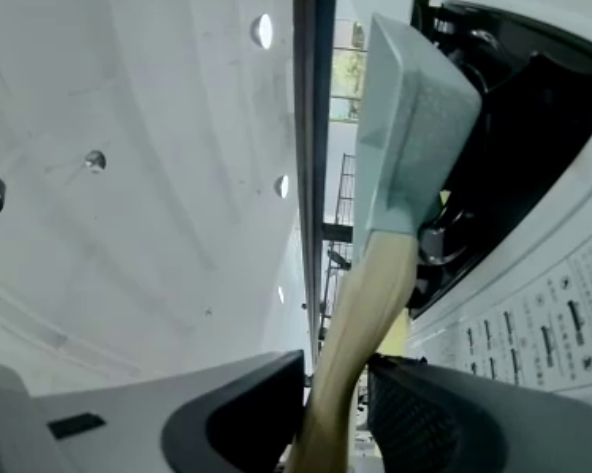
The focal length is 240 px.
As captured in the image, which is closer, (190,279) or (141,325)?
(141,325)

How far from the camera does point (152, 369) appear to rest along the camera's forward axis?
338.8cm

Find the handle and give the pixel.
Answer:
[342, 374]

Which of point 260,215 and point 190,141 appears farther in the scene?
point 260,215

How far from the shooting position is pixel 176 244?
4022 millimetres

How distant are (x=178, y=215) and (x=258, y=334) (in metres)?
2.954

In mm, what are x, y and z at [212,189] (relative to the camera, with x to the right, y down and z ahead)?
(-1697, -951, 4767)

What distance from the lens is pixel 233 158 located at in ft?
17.144

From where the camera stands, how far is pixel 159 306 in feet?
11.997

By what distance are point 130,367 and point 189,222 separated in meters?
2.547

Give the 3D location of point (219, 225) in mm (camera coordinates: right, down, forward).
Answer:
(-1652, -234, 5106)

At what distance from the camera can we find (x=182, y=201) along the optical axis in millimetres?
4053

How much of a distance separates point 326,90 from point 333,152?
775.4 cm

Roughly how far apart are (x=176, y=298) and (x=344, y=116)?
22.950 feet

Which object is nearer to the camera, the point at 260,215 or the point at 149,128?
the point at 149,128

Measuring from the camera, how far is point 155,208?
3.501m

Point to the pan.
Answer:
(413,121)

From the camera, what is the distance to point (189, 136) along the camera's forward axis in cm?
386.8

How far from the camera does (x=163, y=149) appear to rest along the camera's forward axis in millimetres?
3430
